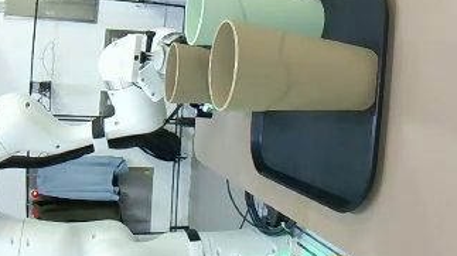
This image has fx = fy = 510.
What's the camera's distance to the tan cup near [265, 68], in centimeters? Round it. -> 44 cm
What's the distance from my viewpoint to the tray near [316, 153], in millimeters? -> 625 mm
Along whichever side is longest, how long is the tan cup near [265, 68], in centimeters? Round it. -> 17 cm
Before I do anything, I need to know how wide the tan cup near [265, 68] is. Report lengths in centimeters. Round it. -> 7 cm
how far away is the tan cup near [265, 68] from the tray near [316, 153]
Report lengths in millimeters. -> 210 mm
